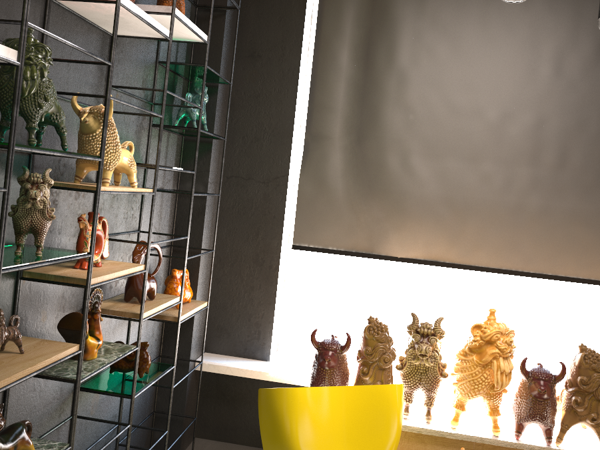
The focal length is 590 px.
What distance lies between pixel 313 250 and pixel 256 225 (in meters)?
0.41

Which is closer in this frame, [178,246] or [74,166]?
[74,166]

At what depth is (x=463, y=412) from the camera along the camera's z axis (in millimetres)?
3133

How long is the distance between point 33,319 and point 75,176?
1.84 ft

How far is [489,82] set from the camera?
3598 mm

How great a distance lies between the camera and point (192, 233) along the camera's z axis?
142 inches

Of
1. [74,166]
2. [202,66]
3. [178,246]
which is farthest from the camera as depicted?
[178,246]

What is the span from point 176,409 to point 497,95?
108 inches

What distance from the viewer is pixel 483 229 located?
364cm

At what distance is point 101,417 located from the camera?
2.95 metres

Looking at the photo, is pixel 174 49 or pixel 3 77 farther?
pixel 174 49

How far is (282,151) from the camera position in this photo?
381cm

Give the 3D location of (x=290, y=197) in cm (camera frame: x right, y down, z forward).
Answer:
(-7, -19, 394)

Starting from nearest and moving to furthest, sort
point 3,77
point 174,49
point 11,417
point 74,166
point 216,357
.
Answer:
point 3,77
point 11,417
point 74,166
point 174,49
point 216,357

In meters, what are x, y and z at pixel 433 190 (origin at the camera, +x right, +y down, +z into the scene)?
(0.83, -0.22, 3.66)

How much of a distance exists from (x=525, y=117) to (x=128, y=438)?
2821mm

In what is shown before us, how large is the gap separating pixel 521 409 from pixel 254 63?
257 cm

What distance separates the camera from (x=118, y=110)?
271cm

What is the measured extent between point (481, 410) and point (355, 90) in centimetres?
209

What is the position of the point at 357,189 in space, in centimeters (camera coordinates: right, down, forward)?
(37, -23, 375)

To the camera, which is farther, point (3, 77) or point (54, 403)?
point (54, 403)

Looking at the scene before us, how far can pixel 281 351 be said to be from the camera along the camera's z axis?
13.6 feet

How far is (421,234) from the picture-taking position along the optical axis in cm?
369
